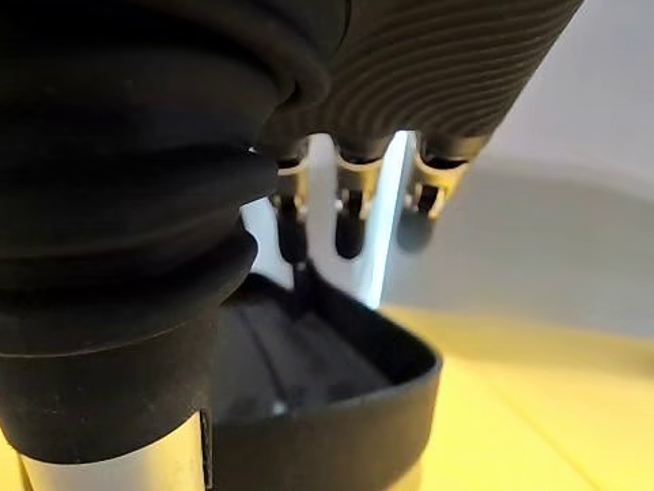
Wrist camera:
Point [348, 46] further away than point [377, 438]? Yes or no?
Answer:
No
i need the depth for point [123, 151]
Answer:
43 millimeters
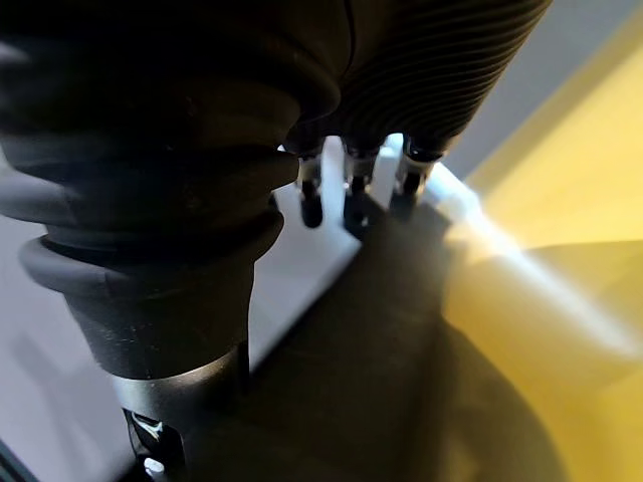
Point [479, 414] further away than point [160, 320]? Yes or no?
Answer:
Yes
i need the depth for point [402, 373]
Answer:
91 millimeters
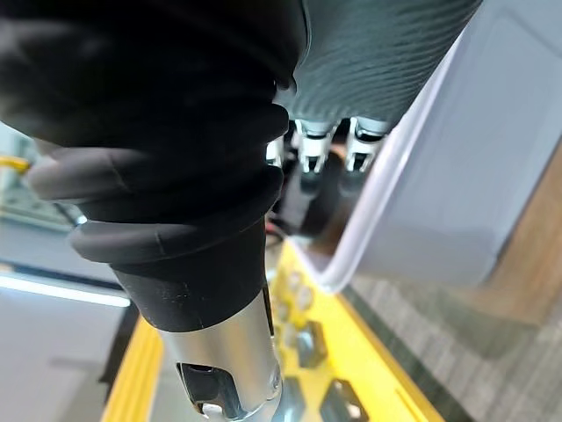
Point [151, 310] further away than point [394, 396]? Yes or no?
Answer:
No
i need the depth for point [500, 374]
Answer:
511 millimeters
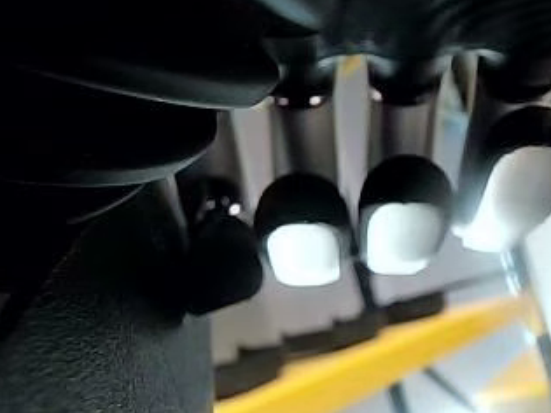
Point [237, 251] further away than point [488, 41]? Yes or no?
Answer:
Yes
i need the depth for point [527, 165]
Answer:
90 millimeters
